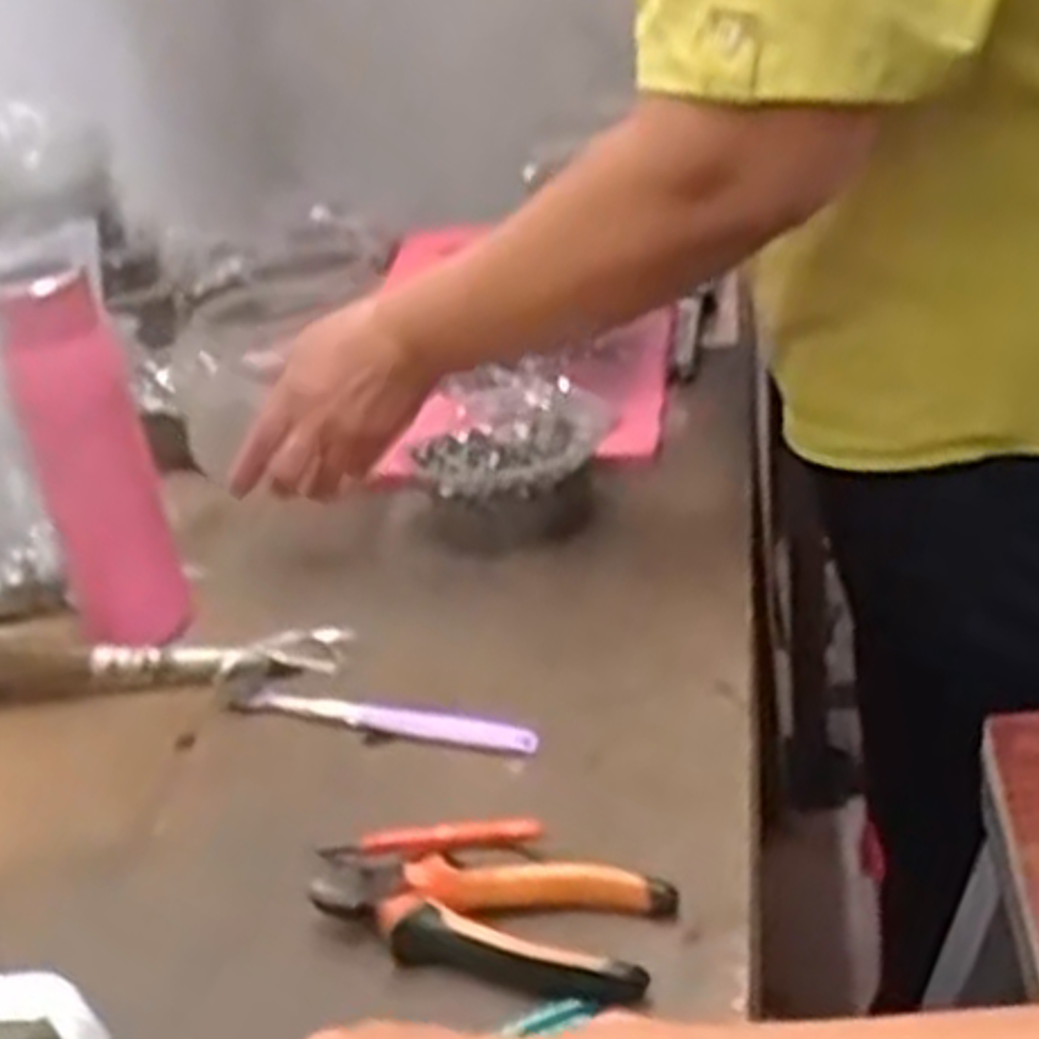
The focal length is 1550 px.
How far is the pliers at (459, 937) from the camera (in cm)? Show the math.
Edge pixels: (314, 877), (676, 914)
Real span parallel to the image plane ≈ 15.1 cm
Apparent span = √((676 - 314)² + (914 - 877)²) = 364 px
Distance = focal length × real span / apparent span = 1550 × 15.1 / 364 = 64.3 cm
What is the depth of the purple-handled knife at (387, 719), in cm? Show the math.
Edge pixels: (241, 699), (539, 742)
Real span parallel to the image plane ≈ 15.5 cm
Apparent span = √((539 - 241)² + (742 - 699)²) = 301 px
Distance = focal length × real span / apparent span = 1550 × 15.5 / 301 = 79.8 cm
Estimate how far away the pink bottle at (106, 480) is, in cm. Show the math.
Edge pixels: (37, 273), (145, 646)
Real span parallel to the image plane ≈ 21.5 cm
Apparent span = √((145 - 37)² + (646 - 273)²) = 388 px
Distance = focal length × real span / apparent span = 1550 × 21.5 / 388 = 85.9 cm
